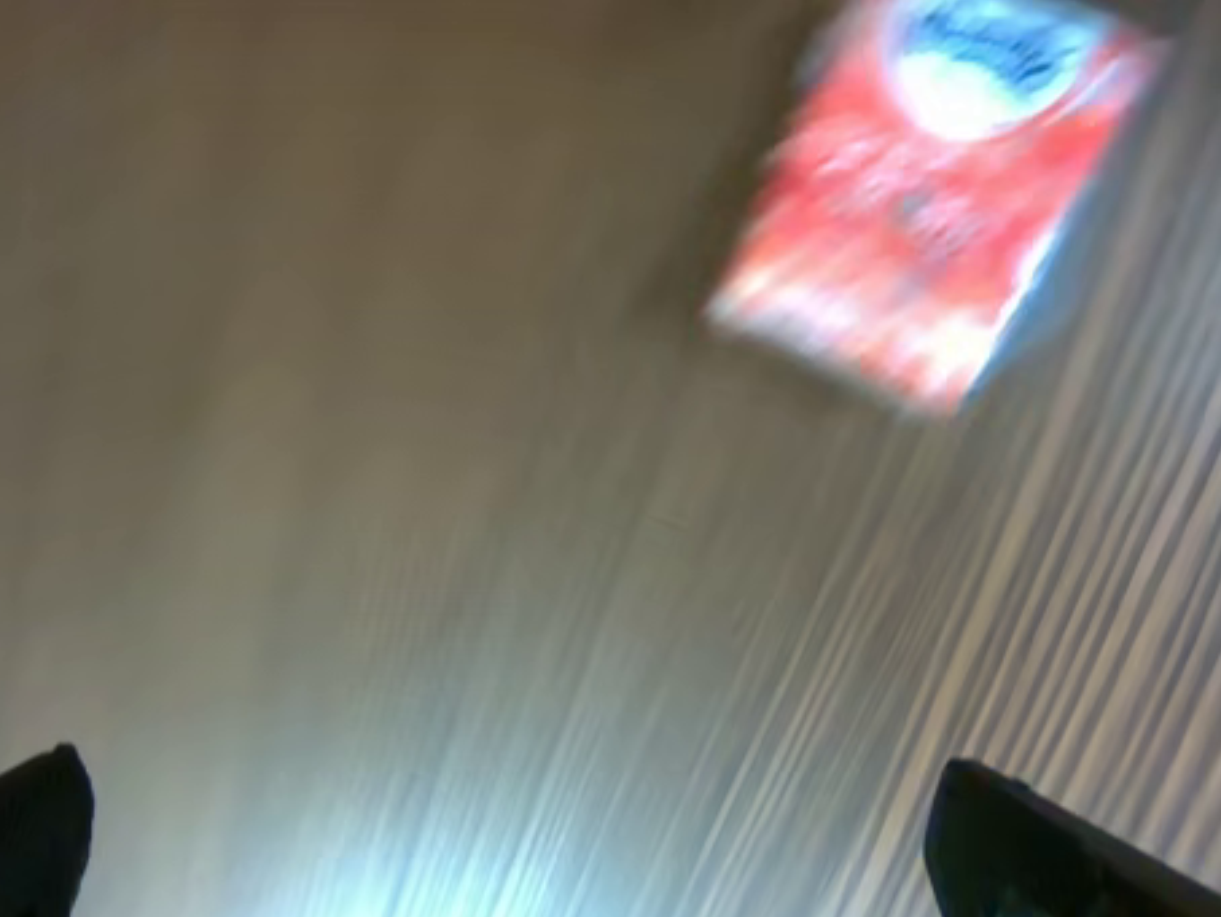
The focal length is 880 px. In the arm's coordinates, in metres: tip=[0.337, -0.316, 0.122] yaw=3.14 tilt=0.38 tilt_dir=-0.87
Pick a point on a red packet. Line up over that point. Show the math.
Red packet: at (956, 127)
Spot straight below the gripper: (638, 549)
Gap right in the image ≈ 0.065 m
Gap up in the image ≈ 0.094 m
Image right, in the arm's axes = (cos(yaw), sin(yaw)) = (cos(3.14), sin(3.14)) = (-1.000, 0.002)
Image up, in the arm's axes = (-sin(yaw), cos(yaw)) = (-0.002, -1.000)
Move = gap right × image right + gap up × image up = 0.065 × (-1.000, 0.002) + 0.094 × (-0.002, -1.000) = (-0.065, -0.094) m
Goal = tip + move = (0.337, -0.316) + (-0.065, -0.094) = (0.272, -0.410) m
Length of the move = √((-0.065)² + (-0.094)²) = 0.114 m
Already lined up (within 0.02 m)? 0.114 ≥ 0.02, so no
